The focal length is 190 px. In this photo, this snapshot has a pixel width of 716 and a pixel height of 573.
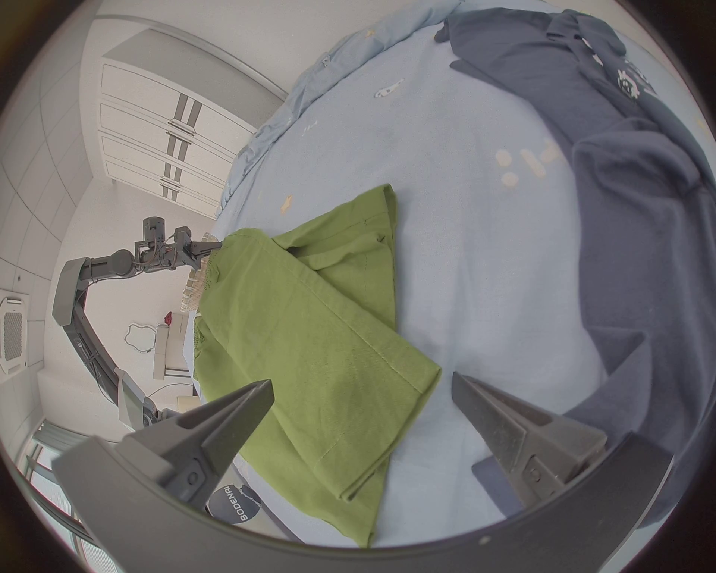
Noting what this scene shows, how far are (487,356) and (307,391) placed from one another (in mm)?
114

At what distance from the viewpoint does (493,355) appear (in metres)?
0.08

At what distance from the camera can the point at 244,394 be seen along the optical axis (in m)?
0.07

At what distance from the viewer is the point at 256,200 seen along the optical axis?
435mm

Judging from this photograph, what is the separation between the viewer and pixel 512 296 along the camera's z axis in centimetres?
7.7

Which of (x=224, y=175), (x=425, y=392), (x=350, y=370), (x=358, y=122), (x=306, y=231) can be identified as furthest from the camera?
(x=224, y=175)

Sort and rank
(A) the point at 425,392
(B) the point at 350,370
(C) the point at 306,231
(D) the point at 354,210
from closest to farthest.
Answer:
(A) the point at 425,392 → (B) the point at 350,370 → (D) the point at 354,210 → (C) the point at 306,231

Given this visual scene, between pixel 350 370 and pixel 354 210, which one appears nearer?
pixel 350 370

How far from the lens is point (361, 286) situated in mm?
132

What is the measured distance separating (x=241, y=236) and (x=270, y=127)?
2.058 ft

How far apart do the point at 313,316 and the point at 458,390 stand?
0.11m

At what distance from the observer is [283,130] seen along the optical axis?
1.748 ft

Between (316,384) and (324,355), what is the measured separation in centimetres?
2.1

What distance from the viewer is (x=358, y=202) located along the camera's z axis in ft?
0.44

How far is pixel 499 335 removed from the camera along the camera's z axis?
3.02 inches

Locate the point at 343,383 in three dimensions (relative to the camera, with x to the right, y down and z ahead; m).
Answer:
(-0.008, 0.058, 0.109)

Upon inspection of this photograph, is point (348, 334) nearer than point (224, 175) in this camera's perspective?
Yes

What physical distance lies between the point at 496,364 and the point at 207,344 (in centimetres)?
44.3

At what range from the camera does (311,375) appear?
12.6 cm

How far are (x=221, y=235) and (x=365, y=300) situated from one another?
0.84m

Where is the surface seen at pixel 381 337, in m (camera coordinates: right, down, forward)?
(0.014, 0.028, 0.105)

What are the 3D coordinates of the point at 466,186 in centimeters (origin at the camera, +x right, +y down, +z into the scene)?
(6.9, -6.3, 10.4)

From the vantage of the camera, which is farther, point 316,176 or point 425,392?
point 316,176
